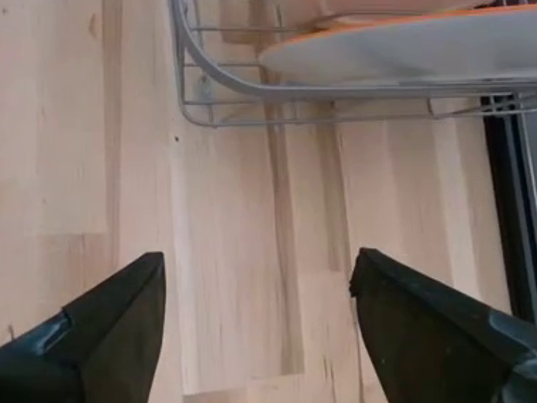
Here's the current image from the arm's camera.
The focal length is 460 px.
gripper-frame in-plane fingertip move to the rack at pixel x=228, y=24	Left 0.3 centimetres; up 6.2 centimetres.
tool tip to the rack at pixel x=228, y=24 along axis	27.4 centimetres.
